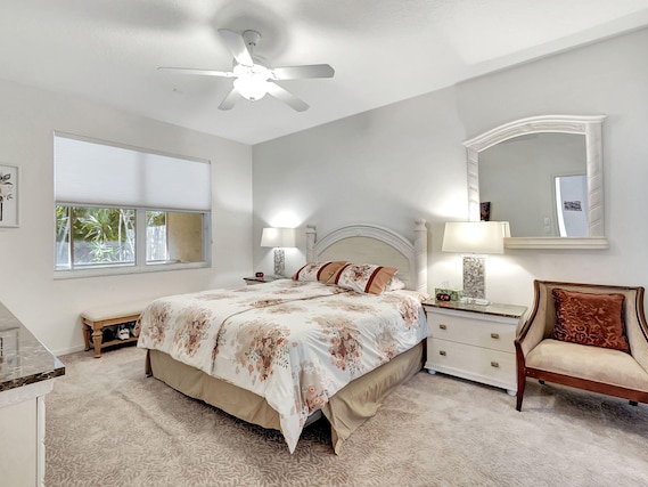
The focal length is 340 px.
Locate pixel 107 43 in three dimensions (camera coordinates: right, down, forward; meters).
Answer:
(-1.73, -1.59, 2.73)

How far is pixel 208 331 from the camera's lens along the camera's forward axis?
2.41 metres

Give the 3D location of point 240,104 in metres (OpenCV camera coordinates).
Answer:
(-0.97, -1.62, 3.98)

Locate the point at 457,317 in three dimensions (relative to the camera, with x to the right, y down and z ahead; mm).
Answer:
(1167, 647, 2958)

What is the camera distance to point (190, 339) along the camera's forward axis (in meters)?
2.53

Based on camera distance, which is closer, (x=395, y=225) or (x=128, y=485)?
(x=128, y=485)

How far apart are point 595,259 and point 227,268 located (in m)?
4.49

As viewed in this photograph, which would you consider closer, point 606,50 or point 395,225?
point 606,50

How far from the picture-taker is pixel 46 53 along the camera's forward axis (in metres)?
2.87

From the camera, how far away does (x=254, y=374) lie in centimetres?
204

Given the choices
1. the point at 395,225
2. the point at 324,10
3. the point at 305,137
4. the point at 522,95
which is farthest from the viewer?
the point at 305,137

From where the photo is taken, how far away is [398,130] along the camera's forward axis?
3889 millimetres

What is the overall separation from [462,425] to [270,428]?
1.28 meters

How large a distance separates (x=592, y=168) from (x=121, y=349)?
16.3 feet

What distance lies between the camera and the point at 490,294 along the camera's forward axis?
10.6 ft

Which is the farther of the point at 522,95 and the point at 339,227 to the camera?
the point at 339,227

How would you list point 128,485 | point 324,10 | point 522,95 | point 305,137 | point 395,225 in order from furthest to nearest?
point 305,137 > point 395,225 > point 522,95 > point 324,10 > point 128,485

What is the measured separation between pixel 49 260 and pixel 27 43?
2059 mm

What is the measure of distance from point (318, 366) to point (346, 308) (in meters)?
0.77

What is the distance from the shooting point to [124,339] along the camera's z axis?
12.9 feet

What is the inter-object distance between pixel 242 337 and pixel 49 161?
3146mm

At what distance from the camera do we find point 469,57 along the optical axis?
115 inches

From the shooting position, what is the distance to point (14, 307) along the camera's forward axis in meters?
3.41
